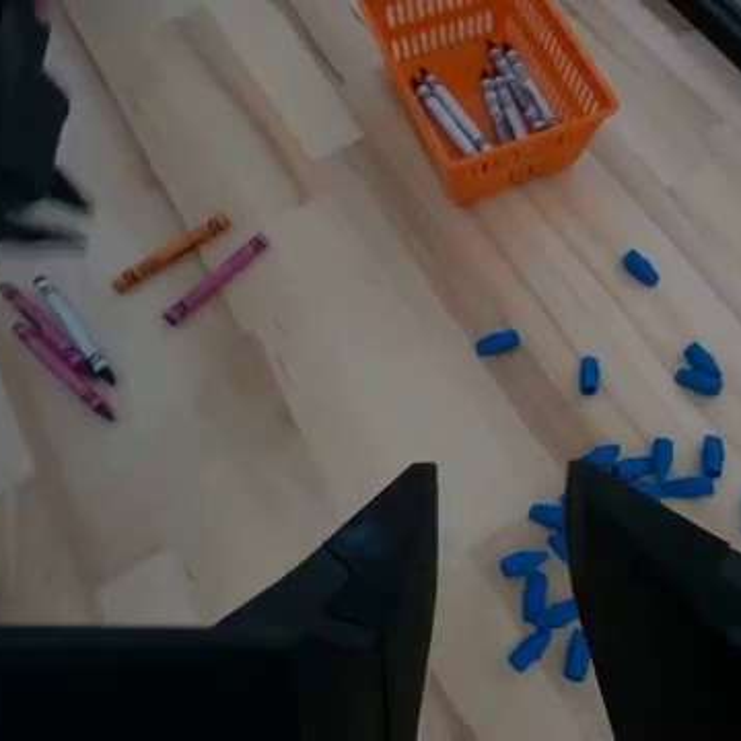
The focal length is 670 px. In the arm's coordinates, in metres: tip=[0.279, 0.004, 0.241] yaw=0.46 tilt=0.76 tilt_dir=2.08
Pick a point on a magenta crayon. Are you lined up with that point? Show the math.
Magenta crayon: pixel (33, 311)
Going straight down, the gripper lands at: (477, 604)
Offset right in the image ≈ -0.268 m
Offset up in the image ≈ 0.168 m
Image right, in the arm's axes = (cos(yaw), sin(yaw)) = (cos(0.46), sin(0.46)) = (0.896, 0.444)
Image up, in the arm's axes = (-sin(yaw), cos(yaw)) = (-0.444, 0.896)
Move = offset right × image right + offset up × image up = -0.268 × (0.896, 0.444) + 0.168 × (-0.444, 0.896) = (-0.315, 0.032) m
Goal = tip + move = (0.279, 0.004) + (-0.315, 0.032) = (-0.036, 0.036) m
Length of the move = √((-0.315)² + 0.032²) = 0.317 m
Lined up (within 0.02 m)? 0.317 ≥ 0.02, so no
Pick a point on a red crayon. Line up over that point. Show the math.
Red crayon: pixel (254, 248)
Going straight down, the gripper lands at: (477, 604)
Offset right in the image ≈ -0.135 m
Offset up in the image ≈ 0.210 m
Image right, in the arm's axes = (cos(yaw), sin(yaw)) = (cos(0.46), sin(0.46)) = (0.896, 0.444)
Image up, in the arm's axes = (-sin(yaw), cos(yaw)) = (-0.444, 0.896)
Move = offset right × image right + offset up × image up = -0.135 × (0.896, 0.444) + 0.210 × (-0.444, 0.896) = (-0.214, 0.128) m
Goal = tip + move = (0.279, 0.004) + (-0.214, 0.128) = (0.065, 0.132) m
Length of the move = √((-0.214)² + 0.128²) = 0.249 m
Lined up already (within 0.02 m)? 0.249 ≥ 0.02, so no
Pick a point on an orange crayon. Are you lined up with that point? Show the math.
Orange crayon: pixel (157, 260)
Going straight down, the gripper lands at: (477, 604)
Offset right in the image ≈ -0.196 m
Offset up in the image ≈ 0.202 m
Image right, in the arm's axes = (cos(yaw), sin(yaw)) = (cos(0.46), sin(0.46)) = (0.896, 0.444)
Image up, in the arm's axes = (-sin(yaw), cos(yaw)) = (-0.444, 0.896)
Move = offset right × image right + offset up × image up = -0.196 × (0.896, 0.444) + 0.202 × (-0.444, 0.896) = (-0.265, 0.094) m
Goal = tip + move = (0.279, 0.004) + (-0.265, 0.094) = (0.014, 0.098) m
Length of the move = √((-0.265)² + 0.094²) = 0.281 m
Lined up (within 0.02 m)? 0.281 ≥ 0.02, so no
